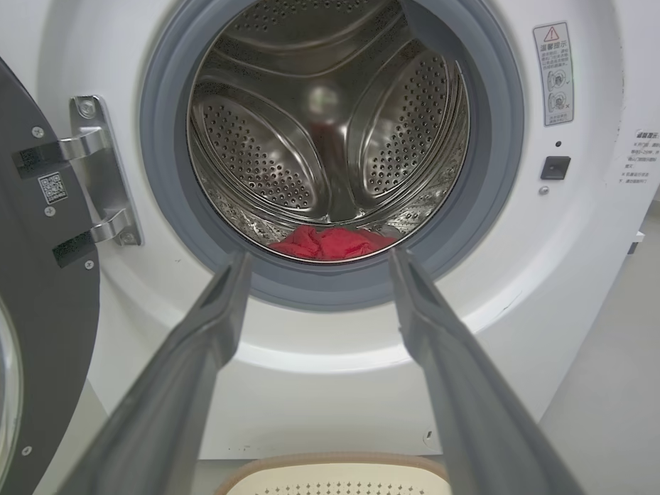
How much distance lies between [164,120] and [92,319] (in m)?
0.186

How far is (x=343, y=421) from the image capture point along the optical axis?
49.7cm

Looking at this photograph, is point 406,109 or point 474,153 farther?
point 406,109

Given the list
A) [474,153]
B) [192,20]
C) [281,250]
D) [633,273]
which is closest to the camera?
[192,20]

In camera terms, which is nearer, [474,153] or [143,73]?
[143,73]

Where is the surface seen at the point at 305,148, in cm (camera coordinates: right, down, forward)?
(-4.9, -19.4, 68.6)

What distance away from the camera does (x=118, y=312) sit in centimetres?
38.0

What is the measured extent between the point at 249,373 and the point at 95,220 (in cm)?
24.5

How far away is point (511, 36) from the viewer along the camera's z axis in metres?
0.268

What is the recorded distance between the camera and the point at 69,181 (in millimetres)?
266

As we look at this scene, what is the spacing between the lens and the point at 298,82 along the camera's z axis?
619mm

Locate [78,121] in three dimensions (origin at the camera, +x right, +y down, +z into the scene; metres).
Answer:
(-0.213, -0.106, 0.287)

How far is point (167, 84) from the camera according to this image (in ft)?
0.918

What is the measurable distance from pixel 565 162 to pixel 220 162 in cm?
59.7

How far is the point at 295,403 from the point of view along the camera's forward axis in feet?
1.546

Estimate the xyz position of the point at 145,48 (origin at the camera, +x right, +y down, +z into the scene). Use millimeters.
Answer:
(-145, -156, 266)

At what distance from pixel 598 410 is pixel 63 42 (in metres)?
0.920

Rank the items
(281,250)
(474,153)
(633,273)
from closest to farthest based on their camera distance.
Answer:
(474,153), (281,250), (633,273)

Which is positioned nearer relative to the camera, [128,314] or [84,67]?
[84,67]

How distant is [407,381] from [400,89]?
50.3 centimetres

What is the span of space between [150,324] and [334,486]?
12.07 inches

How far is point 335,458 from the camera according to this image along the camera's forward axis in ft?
1.416

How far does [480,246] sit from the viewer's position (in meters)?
0.373
